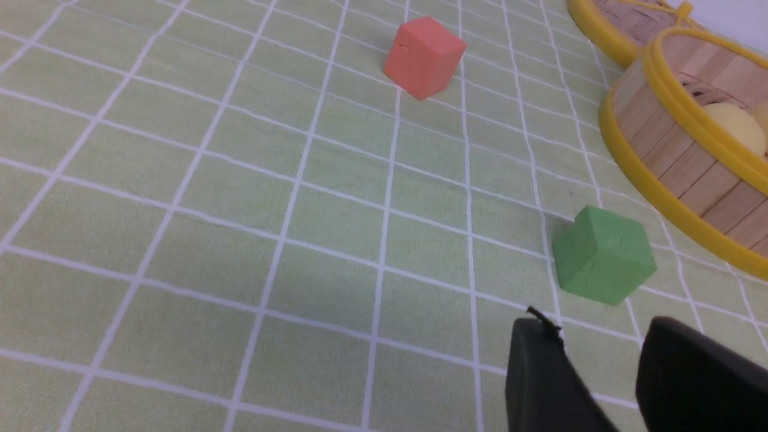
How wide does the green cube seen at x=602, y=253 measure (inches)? Around 2.1 inches, I'd say.
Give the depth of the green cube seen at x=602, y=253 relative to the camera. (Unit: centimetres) Around 27.1 centimetres.
